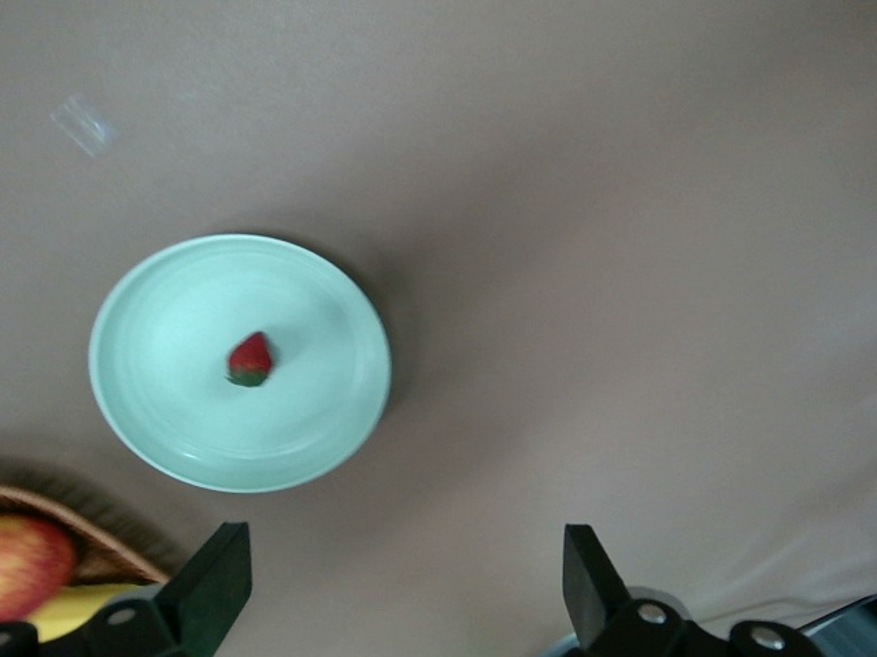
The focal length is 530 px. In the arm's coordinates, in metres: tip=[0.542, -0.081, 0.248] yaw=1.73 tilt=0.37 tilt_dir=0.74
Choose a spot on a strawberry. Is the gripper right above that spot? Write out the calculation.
Strawberry: pixel (251, 363)
Where the gripper would land: (358, 300)
Gap right in the image ≈ -0.078 m
Gap up in the image ≈ -0.035 m
Image right, in the arm's axes = (cos(yaw), sin(yaw)) = (cos(1.73), sin(1.73)) = (-0.159, 0.987)
Image up, in the arm's axes = (-sin(yaw), cos(yaw)) = (-0.987, -0.159)
Move = gap right * image right + gap up * image up = -0.078 * (-0.159, 0.987) + (-0.035) * (-0.987, -0.159) = (0.047, -0.071) m
Target = tip + move = (0.542, -0.081) + (0.047, -0.071) = (0.589, -0.152) m
Distance to move = sqrt(0.047^2 + (-0.071)^2) = 0.085 m
Lined up (within 0.02 m)? 0.085 >= 0.02, so no
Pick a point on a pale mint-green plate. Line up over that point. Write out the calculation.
Pale mint-green plate: pixel (169, 325)
Where the gripper would land: (358, 300)
Gap right in the image ≈ -0.132 m
Gap up in the image ≈ -0.011 m
Image right, in the arm's axes = (cos(yaw), sin(yaw)) = (cos(1.73), sin(1.73)) = (-0.159, 0.987)
Image up, in the arm's axes = (-sin(yaw), cos(yaw)) = (-0.987, -0.159)
Move = gap right * image right + gap up * image up = -0.132 * (-0.159, 0.987) + (-0.011) * (-0.987, -0.159) = (0.032, -0.129) m
Target = tip + move = (0.542, -0.081) + (0.032, -0.129) = (0.574, -0.210) m
Distance to move = sqrt(0.032^2 + (-0.129)^2) = 0.133 m
Already lined up (within 0.02 m)? 0.133 >= 0.02, so no
